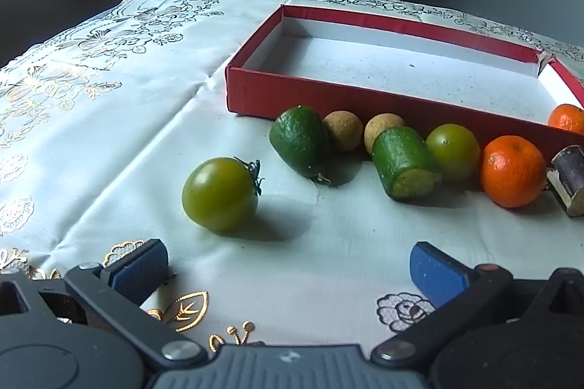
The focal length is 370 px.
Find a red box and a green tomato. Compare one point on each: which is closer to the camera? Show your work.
Red box: at (339, 95), depth ~ 22.0 cm
Green tomato: at (221, 193), depth ~ 15.2 cm
Comparison: 15.2 < 22.0
Closer to the camera: green tomato
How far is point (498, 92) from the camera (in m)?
0.31
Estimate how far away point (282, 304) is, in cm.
13.6
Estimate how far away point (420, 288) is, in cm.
13.0
